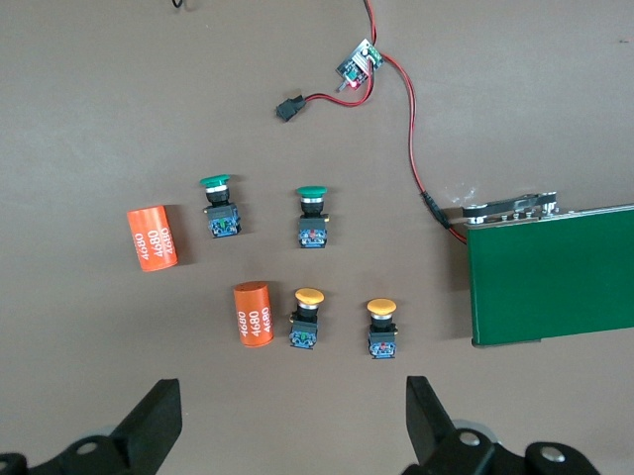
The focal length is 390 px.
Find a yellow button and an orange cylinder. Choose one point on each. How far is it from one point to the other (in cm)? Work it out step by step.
Yellow button: pixel (379, 306), depth ≈ 51.7 cm
Orange cylinder: pixel (149, 222), depth ≈ 48.5 cm
Gap in the image plane ≈ 31.8 cm
Depth gap = 51.7 - 48.5 = 3.2 cm
Distance = √(gap in the image plane² + depth gap²) = √(31.8² + 3.2²) = 32.0 cm
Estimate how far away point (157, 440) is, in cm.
12.8
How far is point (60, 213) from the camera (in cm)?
52.4
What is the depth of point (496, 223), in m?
0.453
